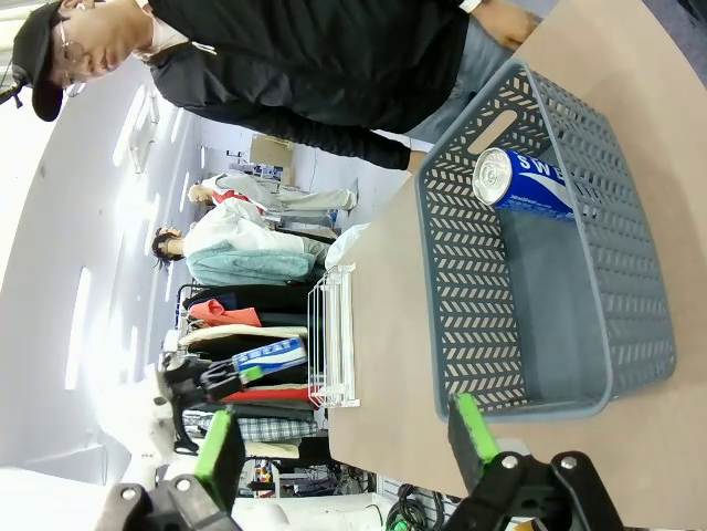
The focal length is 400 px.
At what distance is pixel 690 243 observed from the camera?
10.80 inches

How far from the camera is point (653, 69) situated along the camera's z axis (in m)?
0.30

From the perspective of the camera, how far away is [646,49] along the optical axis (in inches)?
11.96

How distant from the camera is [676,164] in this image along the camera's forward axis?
0.29 metres

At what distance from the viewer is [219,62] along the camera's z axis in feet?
2.03

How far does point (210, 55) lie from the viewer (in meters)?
0.61

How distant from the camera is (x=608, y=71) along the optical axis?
1.246ft

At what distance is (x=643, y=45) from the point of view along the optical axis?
0.31 metres

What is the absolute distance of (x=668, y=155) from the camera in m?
0.30
